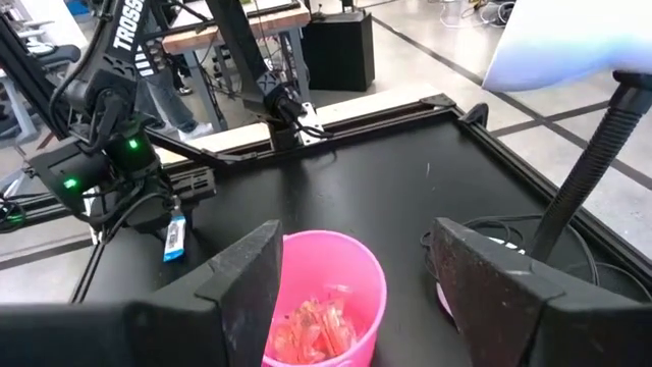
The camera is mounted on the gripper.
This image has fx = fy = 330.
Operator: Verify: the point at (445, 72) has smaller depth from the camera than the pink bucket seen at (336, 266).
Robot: nope
